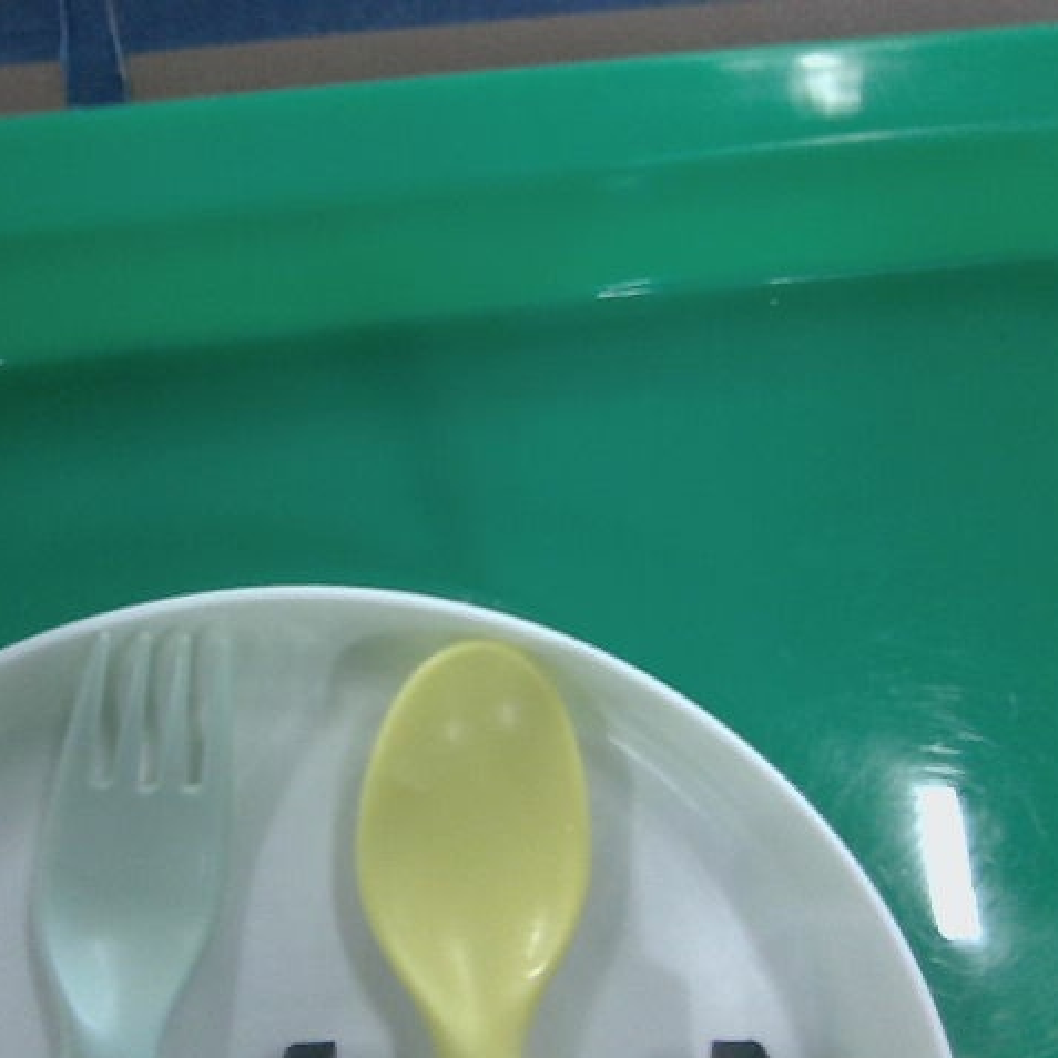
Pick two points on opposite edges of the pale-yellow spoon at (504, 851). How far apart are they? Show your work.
Actual span ≈ 3.5 cm
Edges: (355, 851), (591, 851)
Span in the image = 591 − 355 = 236 px
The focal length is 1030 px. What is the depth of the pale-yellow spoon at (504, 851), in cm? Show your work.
Distance from the camera = focal length × actual span / span in the image = 1030 × 3.5 / 236 = 15.3 cm
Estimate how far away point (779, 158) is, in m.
0.136
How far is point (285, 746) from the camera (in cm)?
15.7
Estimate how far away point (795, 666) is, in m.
0.165
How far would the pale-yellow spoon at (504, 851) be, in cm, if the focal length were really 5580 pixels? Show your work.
Distance from the camera = focal length × actual span / span in the image = 5580 × 3.5 / 236 = 82.8 cm
